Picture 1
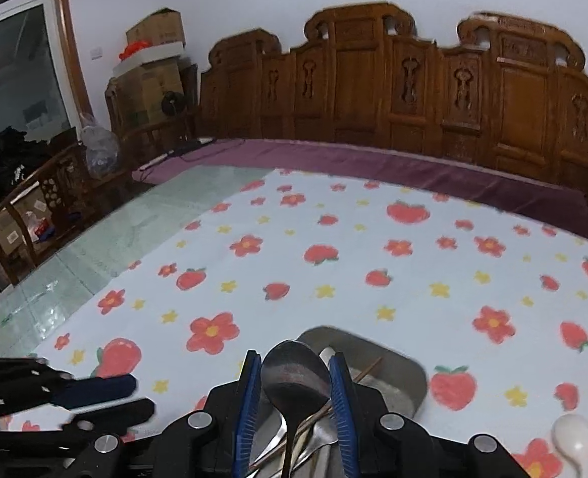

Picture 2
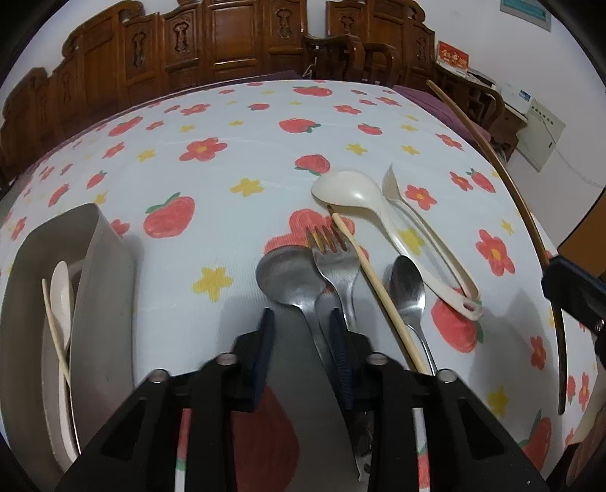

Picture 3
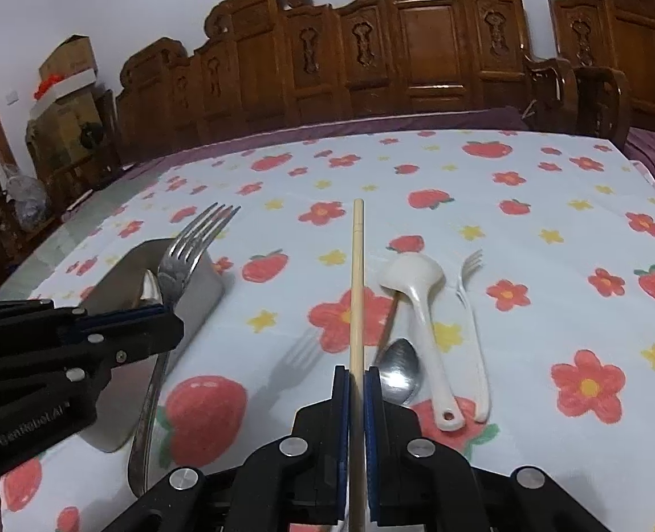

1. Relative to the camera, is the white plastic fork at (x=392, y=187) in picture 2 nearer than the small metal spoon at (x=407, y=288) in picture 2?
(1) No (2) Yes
1
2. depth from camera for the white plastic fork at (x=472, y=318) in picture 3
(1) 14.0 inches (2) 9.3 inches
2
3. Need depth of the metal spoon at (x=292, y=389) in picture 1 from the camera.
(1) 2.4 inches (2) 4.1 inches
2
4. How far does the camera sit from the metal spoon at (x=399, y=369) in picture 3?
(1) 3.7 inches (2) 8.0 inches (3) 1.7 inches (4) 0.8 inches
2
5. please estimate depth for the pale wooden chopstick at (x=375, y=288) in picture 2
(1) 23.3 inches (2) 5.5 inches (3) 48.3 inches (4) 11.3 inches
2
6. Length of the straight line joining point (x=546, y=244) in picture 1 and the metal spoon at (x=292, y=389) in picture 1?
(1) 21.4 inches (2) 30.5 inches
1
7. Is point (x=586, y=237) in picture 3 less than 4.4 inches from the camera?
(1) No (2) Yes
1
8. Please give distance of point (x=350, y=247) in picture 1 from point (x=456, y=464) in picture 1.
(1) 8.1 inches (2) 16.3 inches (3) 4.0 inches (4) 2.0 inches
2
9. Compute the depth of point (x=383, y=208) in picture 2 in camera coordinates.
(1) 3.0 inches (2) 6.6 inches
2
